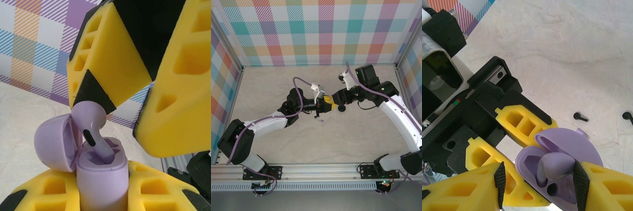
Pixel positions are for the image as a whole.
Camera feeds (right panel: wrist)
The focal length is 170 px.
> length the earbud at (556,165) please
Roughly is fine.
2 centimeters.
> Does the earbud at (556,165) stretch wider than 3 centimeters? Write 1 for yes and 0 for no.
0
